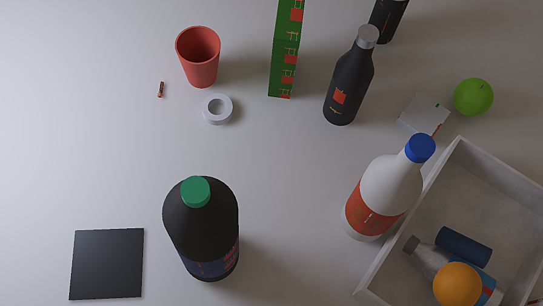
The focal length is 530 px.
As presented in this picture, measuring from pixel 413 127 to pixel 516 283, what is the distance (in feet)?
0.97

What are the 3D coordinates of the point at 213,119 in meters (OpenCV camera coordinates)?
(-0.099, -0.056, 0.891)

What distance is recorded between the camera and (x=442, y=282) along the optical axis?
720 mm

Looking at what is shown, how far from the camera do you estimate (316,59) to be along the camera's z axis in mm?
971

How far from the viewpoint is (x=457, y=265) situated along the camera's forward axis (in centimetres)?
72.8

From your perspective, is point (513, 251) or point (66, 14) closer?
point (513, 251)

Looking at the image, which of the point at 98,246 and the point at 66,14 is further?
the point at 66,14

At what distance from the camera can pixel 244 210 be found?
2.794 feet

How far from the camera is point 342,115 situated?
0.88 metres

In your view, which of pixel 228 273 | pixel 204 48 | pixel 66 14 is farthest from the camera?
pixel 66 14

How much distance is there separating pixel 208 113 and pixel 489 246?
511mm

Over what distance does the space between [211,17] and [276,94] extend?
0.21 metres

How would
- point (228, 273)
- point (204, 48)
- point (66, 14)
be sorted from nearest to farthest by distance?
point (228, 273) → point (204, 48) → point (66, 14)

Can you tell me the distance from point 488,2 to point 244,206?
2.102ft

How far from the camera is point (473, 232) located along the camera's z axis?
85.5 centimetres

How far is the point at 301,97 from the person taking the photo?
93.8 cm

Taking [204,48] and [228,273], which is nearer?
[228,273]

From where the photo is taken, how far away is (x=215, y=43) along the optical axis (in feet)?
2.89

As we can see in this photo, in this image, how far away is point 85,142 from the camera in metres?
0.88

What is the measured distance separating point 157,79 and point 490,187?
1.989 feet

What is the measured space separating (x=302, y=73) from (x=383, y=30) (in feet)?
0.54

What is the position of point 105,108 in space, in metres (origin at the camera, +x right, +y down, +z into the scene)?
(-0.288, -0.077, 0.909)

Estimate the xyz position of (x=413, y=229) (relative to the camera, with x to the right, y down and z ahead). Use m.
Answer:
(0.231, 0.124, 0.852)
